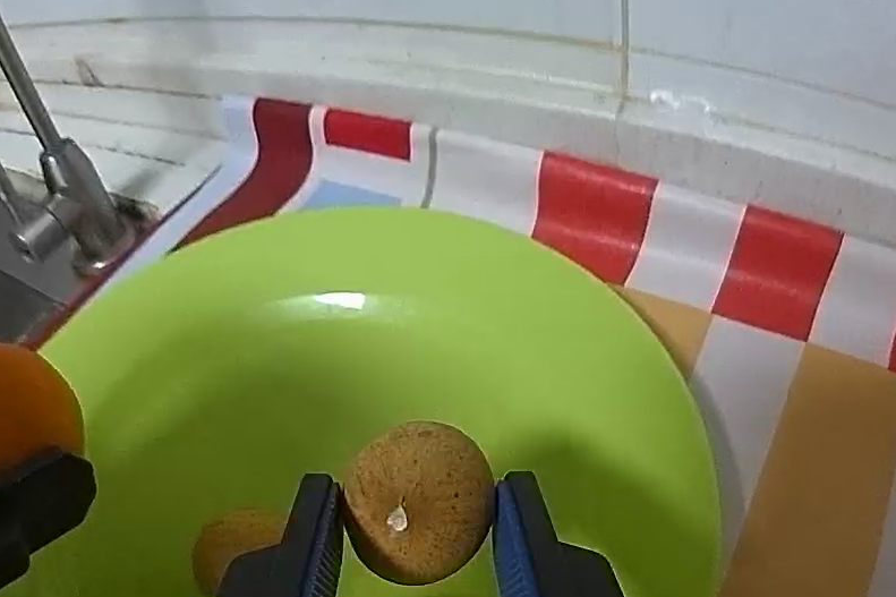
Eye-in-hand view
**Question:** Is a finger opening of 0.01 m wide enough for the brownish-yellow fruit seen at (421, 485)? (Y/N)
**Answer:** N.

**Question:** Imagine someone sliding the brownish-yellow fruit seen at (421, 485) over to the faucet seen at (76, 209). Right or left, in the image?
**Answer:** Left.

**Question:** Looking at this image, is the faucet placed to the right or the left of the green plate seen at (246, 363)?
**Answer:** Left.

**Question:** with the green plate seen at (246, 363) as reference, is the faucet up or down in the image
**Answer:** Up.

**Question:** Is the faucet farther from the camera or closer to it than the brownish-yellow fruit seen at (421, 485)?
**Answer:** Farther.

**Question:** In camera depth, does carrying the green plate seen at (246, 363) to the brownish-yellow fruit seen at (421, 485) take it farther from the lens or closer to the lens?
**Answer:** Closer.

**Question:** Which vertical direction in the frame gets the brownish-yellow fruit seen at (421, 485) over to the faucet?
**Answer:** Up.

